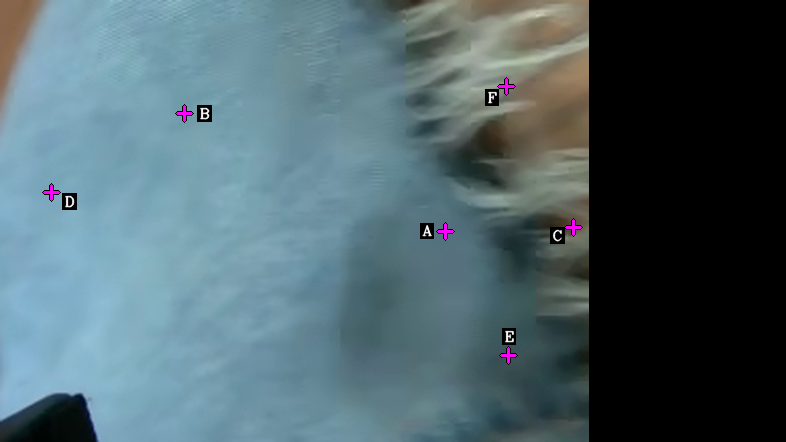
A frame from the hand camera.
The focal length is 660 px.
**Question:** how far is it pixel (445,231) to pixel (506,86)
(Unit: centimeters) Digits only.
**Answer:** 3.0

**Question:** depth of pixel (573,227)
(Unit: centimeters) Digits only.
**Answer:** 9.8

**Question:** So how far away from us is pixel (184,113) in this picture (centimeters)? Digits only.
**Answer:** 16.7

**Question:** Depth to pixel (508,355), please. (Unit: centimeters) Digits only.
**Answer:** 11.5

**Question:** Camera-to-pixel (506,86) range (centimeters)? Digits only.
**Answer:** 10.0

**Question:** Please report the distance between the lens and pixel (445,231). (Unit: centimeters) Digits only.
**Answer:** 11.7

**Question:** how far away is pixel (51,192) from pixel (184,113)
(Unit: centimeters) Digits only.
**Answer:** 9.0

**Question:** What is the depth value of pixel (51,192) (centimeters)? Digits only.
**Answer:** 23.7

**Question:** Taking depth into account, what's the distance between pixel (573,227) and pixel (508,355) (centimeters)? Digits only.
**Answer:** 2.9

